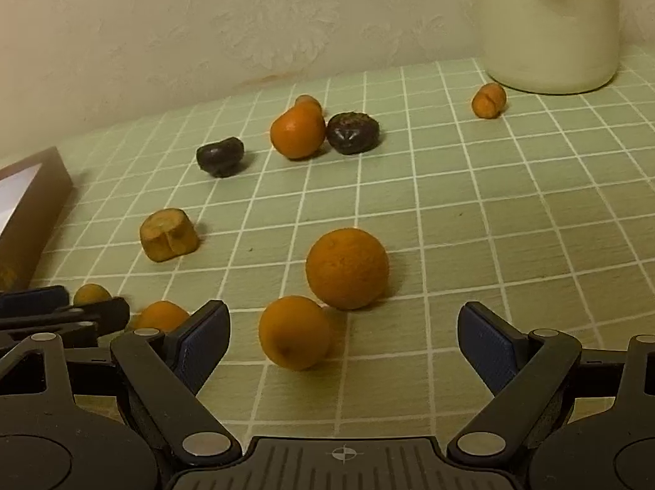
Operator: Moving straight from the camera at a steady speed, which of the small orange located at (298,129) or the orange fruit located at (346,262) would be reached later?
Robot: The small orange
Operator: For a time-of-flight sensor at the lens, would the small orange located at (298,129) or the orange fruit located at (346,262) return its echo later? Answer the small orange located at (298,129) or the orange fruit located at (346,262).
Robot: The small orange
